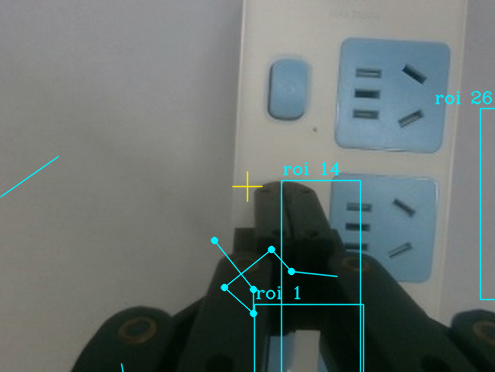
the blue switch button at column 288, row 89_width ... 11 mm
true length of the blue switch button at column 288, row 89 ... 18 mm
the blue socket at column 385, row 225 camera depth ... 108 mm
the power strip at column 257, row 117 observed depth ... 107 mm
